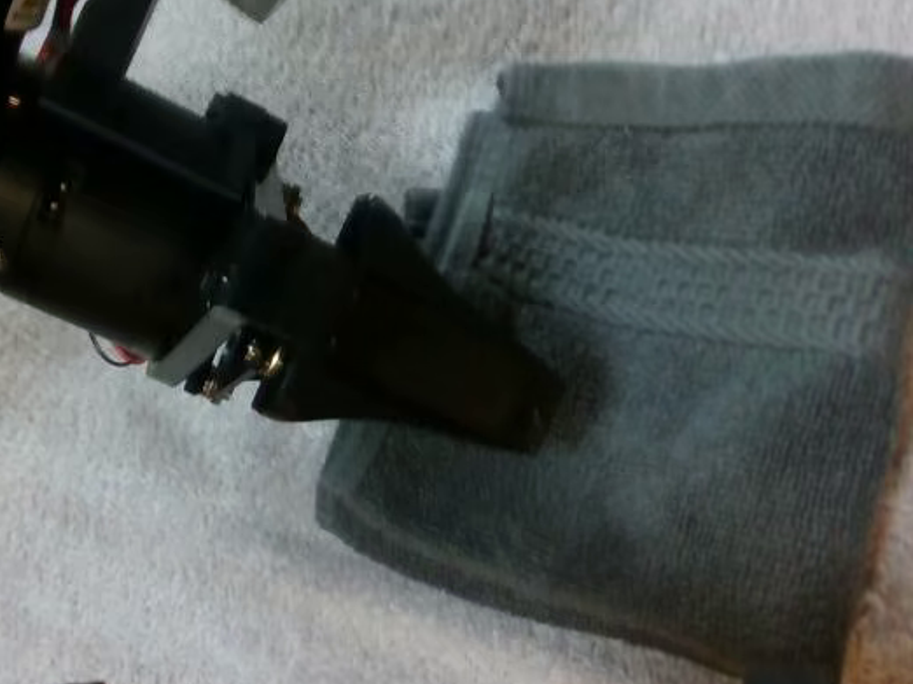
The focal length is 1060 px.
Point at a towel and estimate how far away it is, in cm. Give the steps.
Location: (705, 406)
Endpoints: (567, 624), (723, 65)
Apparent size = √((723 - 567)² + (624 - 65)²) = 580 px
Physical size ≈ 17.1 cm
Distance = focal length × physical size / apparent size = 1060 × 17.1 / 580 = 31.3 cm
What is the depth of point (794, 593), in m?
0.282
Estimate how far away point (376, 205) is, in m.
0.261
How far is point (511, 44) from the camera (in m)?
0.352
